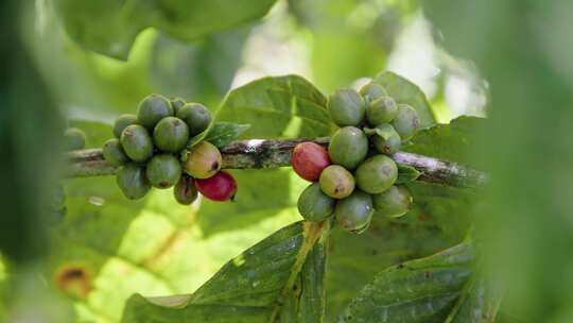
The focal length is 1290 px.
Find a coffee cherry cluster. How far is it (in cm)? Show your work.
Pixel: (357, 159)
Endpoints: (335, 218), (383, 87)
Size in the image = √((383 - 335)² + (218 - 87)²) = 140 px
Actual size ≈ 4.6 cm
Distance from the camera = focal length × actual size / size in the image = 1290 × 4.6 / 140 = 42.4 cm
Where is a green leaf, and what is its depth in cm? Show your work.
Pixel: (277, 108)
Endpoints: (221, 105), (327, 113)
Size in the image = √((327 - 221)² + (113 - 105)²) = 106 px
Actual size ≈ 4.1 cm
Distance from the camera = focal length × actual size / size in the image = 1290 × 4.1 / 106 = 49.9 cm
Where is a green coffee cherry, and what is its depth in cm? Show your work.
Pixel: (348, 147)
Endpoints: (337, 164), (359, 129)
Size in the image = √((359 - 337)² + (164 - 129)²) = 41 px
Actual size ≈ 1.4 cm
Distance from the camera = focal length × actual size / size in the image = 1290 × 1.4 / 41 = 44.0 cm
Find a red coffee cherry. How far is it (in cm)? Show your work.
Pixel: (218, 186)
Endpoints: (195, 185), (236, 187)
Size in the image = √((236 - 195)² + (187 - 185)²) = 41 px
Actual size ≈ 1.4 cm
Distance from the camera = focal length × actual size / size in the image = 1290 × 1.4 / 41 = 44.0 cm
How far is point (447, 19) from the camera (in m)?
0.251
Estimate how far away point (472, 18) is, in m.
0.250
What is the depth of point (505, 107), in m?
0.244
